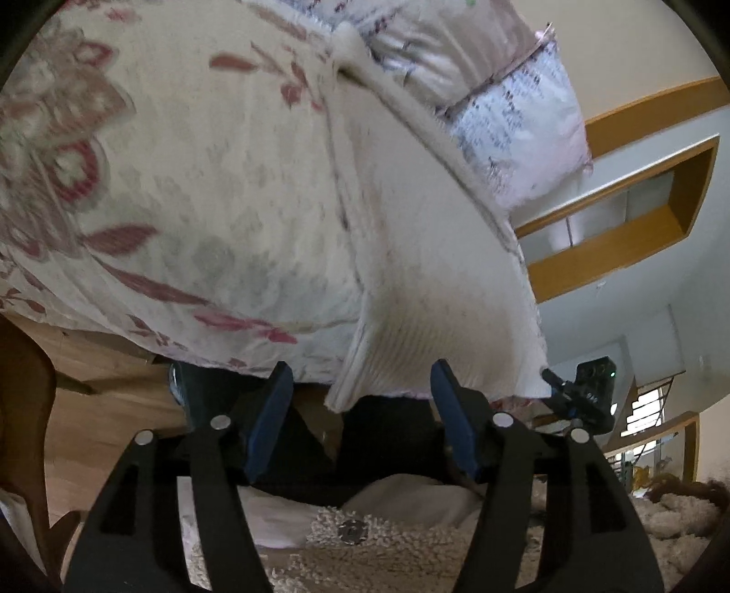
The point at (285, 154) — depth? ~10.9 cm
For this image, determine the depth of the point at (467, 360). ~18.1 cm
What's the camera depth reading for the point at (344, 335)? ~12.9 cm
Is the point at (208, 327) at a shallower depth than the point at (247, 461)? no
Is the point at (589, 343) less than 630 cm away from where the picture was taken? yes
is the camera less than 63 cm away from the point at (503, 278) yes
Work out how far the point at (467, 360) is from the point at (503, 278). ~22.0 cm
